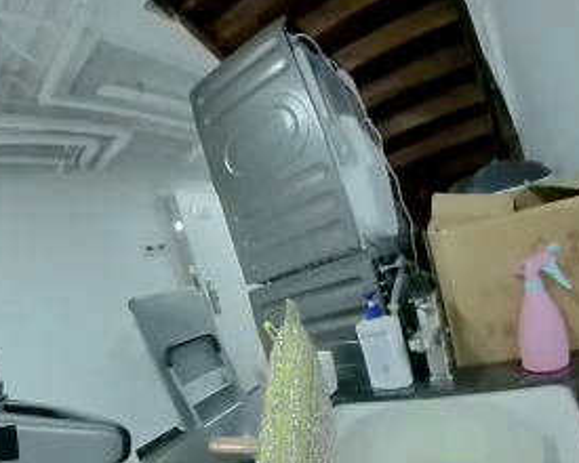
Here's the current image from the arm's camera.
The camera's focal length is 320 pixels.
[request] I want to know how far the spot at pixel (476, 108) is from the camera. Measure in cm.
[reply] 199.1 cm
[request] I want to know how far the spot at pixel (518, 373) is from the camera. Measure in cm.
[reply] 43.8 cm
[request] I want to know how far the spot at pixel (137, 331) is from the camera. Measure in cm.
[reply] 212.1 cm
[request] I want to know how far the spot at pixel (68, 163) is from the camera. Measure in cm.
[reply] 217.6 cm
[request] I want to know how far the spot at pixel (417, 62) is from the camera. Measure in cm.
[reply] 189.5 cm
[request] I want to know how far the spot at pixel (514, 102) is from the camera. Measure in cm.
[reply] 182.2 cm
